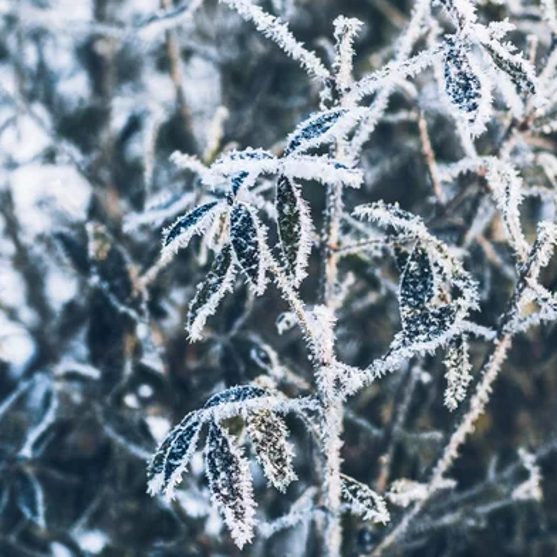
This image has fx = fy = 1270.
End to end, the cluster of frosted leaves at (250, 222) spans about 8cm.
